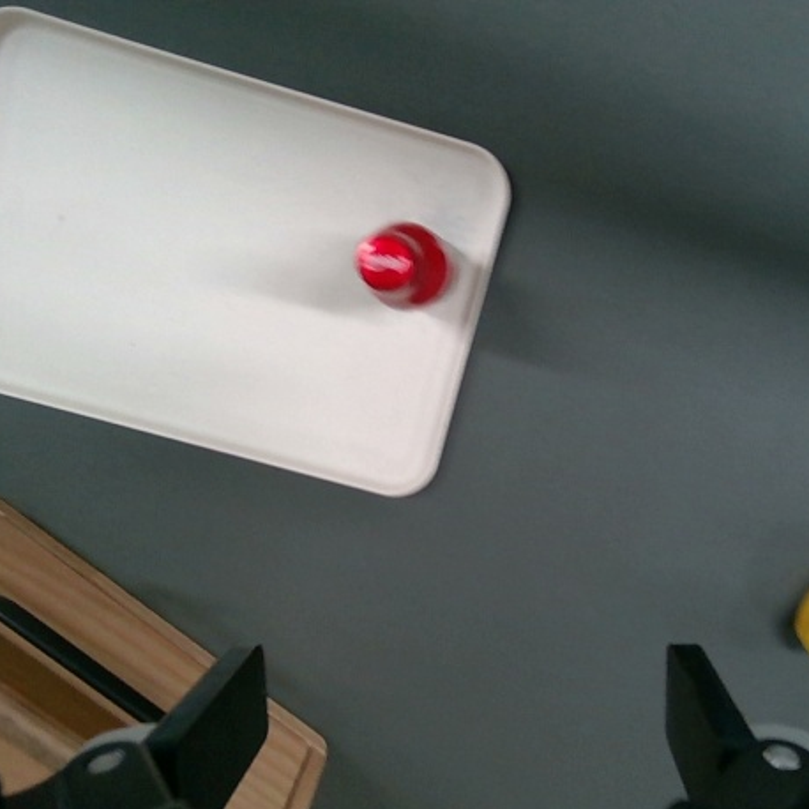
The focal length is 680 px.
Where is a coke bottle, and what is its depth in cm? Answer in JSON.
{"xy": [403, 265], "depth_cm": 33.1}
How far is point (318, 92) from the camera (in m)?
0.480
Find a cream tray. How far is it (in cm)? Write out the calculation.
Location: (159, 248)
Edges: (153, 434), (250, 79)
Apparent span = √((250 − 153)² + (434 − 79)²) = 368 px
Physical span ≈ 27.0 cm
Distance from the camera = focal length × physical span / apparent span = 680 × 27.0 / 368 = 49.9 cm
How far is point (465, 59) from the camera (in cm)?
47.9
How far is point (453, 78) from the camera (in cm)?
48.1
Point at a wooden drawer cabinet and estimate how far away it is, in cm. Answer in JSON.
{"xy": [34, 709], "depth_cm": 40.2}
